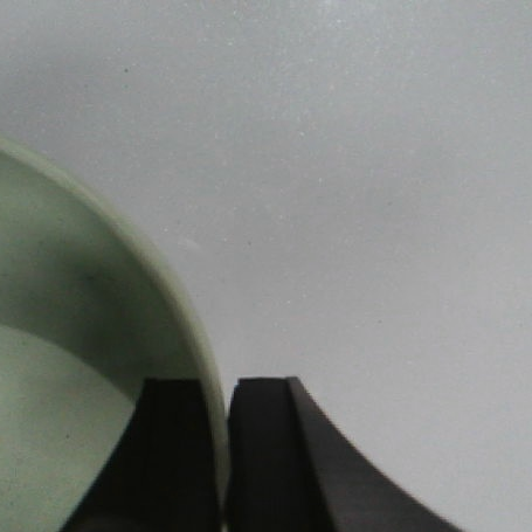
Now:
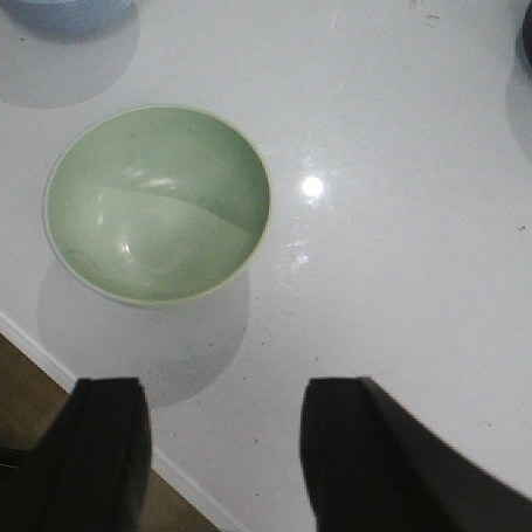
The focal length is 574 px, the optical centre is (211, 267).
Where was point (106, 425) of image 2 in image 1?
on the gripper
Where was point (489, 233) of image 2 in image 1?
out of view
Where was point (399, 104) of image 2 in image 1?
[495, 62]
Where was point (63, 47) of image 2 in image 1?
out of view
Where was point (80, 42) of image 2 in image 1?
out of view
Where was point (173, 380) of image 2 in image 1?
out of view
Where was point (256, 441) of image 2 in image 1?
out of view
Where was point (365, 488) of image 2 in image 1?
on the gripper
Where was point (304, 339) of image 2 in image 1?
hidden
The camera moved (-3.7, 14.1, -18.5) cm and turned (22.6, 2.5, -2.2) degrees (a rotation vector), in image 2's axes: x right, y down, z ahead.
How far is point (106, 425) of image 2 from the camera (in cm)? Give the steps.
In image 1: it moves with the camera, so can't triangulate
Depth by eye ≈ 9.6 cm
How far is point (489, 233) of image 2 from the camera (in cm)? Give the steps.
In image 1: out of view, so can't triangulate
Depth by eye ≈ 39.2 cm
